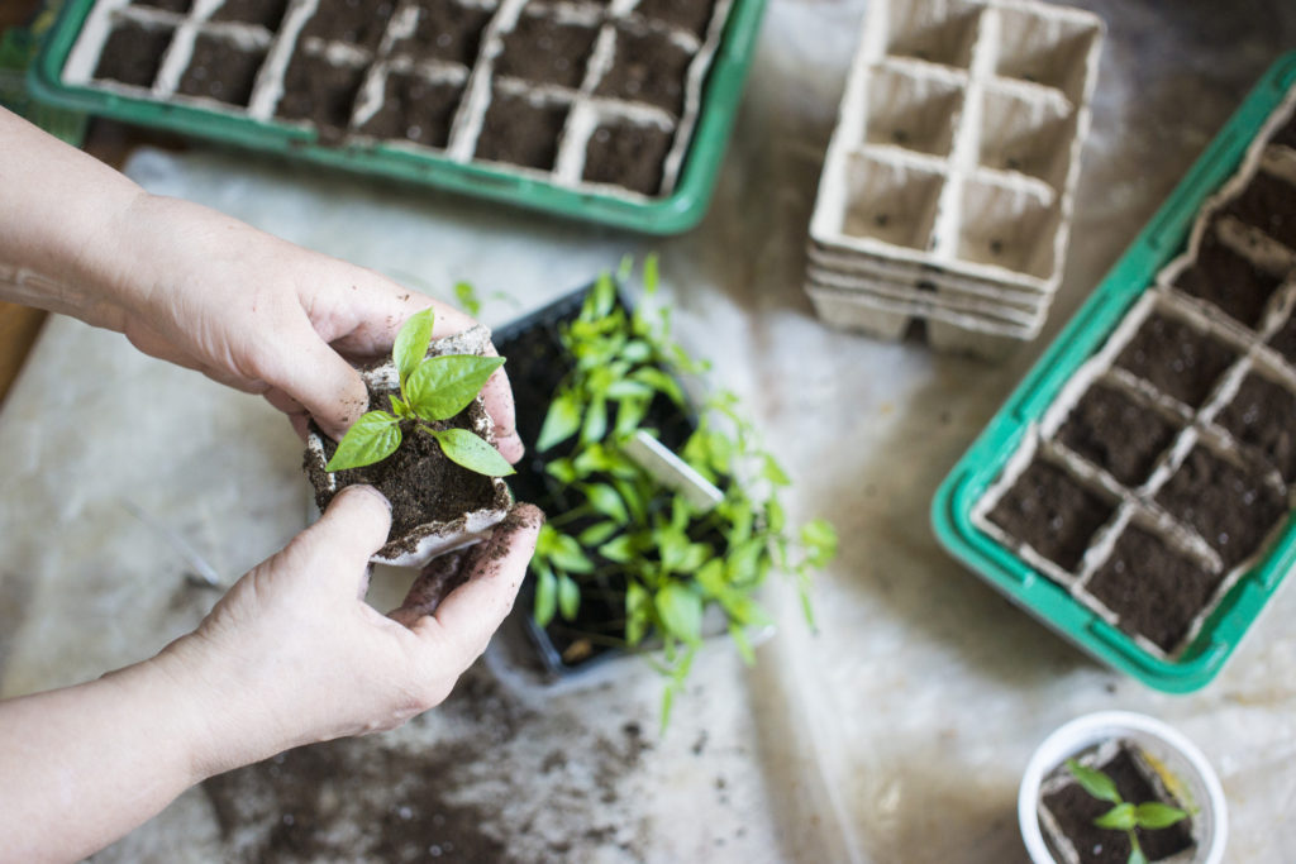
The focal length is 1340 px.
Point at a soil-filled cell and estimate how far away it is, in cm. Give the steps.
Pixel: (1152, 588)
Endpoints: (1109, 558), (1196, 615)
Size in pixels = sqrt((1196 - 1109)^2 + (615 - 558)^2) = 104 px
True size: about 4.8 cm
Depth = focal length * true size / size in pixels = 1340 * 4.8 / 104 = 61.8 cm
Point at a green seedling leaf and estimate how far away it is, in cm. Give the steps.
Pixel: (447, 383)
Endpoints: (410, 402), (503, 358)
Size in pixels = sqrt((503 - 410)^2 + (402 - 358)^2) = 103 px
True size: about 3.2 cm
Depth = focal length * true size / size in pixels = 1340 * 3.2 / 103 = 41.6 cm
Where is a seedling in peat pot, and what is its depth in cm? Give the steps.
Pixel: (425, 406)
Endpoints: (329, 471), (480, 357)
Size in pixels = sqrt((480 - 329)^2 + (471 - 357)^2) = 189 px
True size: about 5.9 cm
Depth = focal length * true size / size in pixels = 1340 * 5.9 / 189 = 41.8 cm
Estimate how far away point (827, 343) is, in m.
0.730
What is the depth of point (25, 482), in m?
0.672
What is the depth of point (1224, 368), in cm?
64.8
